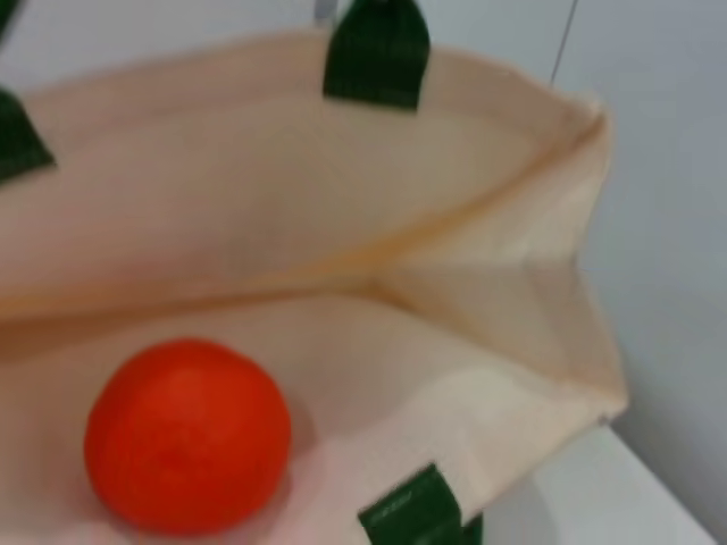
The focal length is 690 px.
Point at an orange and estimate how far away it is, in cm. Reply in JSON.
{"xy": [187, 443], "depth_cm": 27.8}
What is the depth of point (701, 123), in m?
0.366
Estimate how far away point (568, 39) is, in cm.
44.9
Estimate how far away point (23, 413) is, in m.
0.338
